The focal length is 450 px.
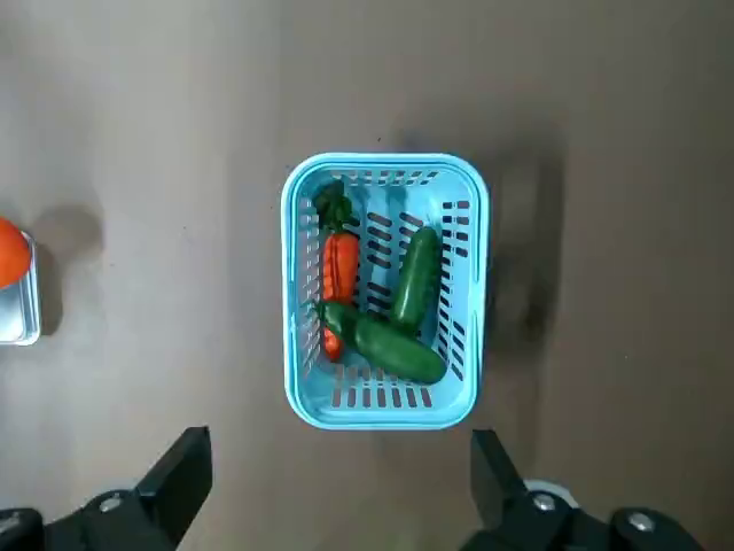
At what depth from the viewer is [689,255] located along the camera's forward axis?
23.06 inches

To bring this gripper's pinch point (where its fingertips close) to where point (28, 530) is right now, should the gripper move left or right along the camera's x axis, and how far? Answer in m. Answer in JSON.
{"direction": "left", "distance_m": 0.061}

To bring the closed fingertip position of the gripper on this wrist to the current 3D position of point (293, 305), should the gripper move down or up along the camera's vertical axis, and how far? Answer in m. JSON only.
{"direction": "up", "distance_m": 0.026}

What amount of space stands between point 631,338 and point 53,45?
830mm

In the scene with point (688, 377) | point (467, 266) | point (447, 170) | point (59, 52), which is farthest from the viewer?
point (688, 377)

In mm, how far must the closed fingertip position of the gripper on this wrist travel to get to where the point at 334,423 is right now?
308

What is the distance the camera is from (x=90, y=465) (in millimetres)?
619

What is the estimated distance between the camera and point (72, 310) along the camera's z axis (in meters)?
0.59

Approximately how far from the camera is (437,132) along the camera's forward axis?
0.56 meters

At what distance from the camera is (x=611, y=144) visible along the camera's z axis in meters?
0.56

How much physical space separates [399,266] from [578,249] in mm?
237

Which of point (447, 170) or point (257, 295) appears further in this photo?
point (257, 295)

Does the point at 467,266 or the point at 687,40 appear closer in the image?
the point at 467,266

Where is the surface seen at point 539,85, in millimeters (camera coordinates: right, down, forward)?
(214, -239, 551)

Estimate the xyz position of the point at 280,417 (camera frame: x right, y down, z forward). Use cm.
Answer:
(-12.1, 19.3, 61.2)

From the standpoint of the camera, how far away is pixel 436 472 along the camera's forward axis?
2.056ft

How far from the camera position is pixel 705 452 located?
0.63 meters

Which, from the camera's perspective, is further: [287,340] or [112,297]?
[112,297]

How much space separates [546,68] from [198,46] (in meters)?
0.43

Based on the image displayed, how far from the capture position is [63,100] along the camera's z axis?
1.793 ft

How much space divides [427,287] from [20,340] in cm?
52.1

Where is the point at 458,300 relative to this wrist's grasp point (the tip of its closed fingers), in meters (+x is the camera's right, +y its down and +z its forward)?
(0.108, -0.029, 0.337)

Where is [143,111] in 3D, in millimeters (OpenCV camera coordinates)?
(-280, -206, 549)

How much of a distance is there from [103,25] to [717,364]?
91.2 centimetres

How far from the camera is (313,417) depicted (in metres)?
0.45

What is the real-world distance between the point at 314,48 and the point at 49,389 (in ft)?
1.88

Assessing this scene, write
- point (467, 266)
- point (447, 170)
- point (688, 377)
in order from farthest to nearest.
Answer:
point (688, 377), point (467, 266), point (447, 170)
